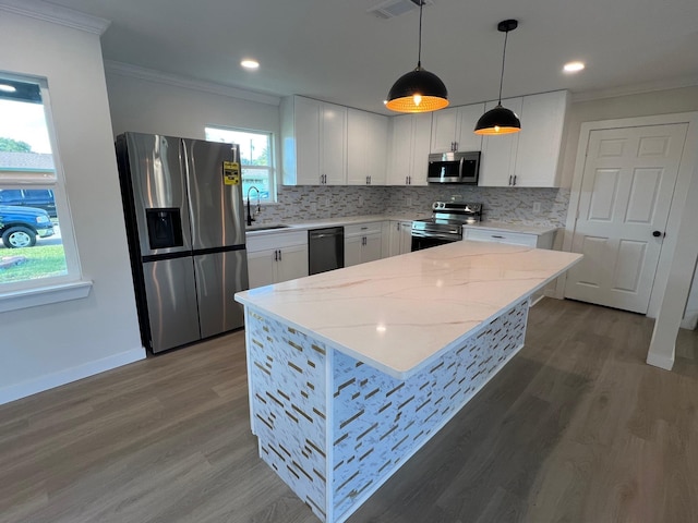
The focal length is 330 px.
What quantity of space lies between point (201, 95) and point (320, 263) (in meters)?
2.19

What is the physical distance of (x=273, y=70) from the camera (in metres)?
2.93

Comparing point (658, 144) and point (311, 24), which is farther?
point (658, 144)

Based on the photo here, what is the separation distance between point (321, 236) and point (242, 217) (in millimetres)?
1237

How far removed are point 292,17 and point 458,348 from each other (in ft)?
7.22

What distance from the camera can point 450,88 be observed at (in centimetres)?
344

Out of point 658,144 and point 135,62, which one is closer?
point 135,62

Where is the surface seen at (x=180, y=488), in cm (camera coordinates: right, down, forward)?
(-78, 106, 155)

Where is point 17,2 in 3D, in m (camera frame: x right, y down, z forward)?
(-1.81, -1.42, 1.83)

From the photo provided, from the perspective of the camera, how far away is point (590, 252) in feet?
12.5

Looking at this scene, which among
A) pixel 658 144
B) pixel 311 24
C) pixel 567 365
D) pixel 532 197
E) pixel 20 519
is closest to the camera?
pixel 20 519

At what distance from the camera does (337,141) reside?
4.26m

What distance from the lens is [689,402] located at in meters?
2.18

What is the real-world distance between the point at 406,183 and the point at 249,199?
2.24 metres

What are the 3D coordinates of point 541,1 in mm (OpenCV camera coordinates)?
(1041, -1407, 1807)

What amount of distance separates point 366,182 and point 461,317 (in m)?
3.75

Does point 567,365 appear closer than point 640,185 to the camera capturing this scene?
Yes

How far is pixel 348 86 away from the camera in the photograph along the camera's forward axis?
340cm

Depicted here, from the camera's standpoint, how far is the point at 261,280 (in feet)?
11.7

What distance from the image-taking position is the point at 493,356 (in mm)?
2398

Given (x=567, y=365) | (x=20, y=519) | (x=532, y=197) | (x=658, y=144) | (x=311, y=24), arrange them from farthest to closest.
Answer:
(x=532, y=197) → (x=658, y=144) → (x=567, y=365) → (x=311, y=24) → (x=20, y=519)

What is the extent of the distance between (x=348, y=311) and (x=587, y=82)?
3488 millimetres

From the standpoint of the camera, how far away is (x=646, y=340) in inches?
119
